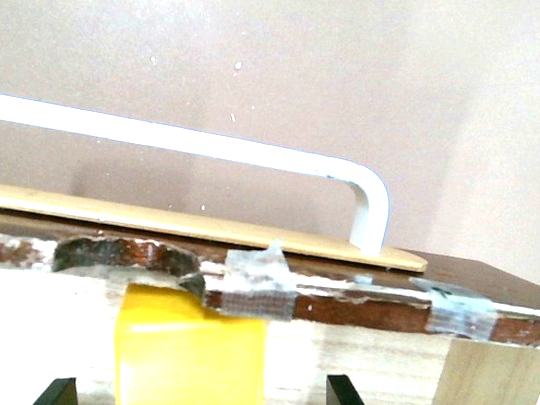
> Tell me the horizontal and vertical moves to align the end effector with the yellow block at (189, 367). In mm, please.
Left 2 millimetres, up 22 millimetres
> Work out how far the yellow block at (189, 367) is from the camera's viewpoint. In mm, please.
128 millimetres
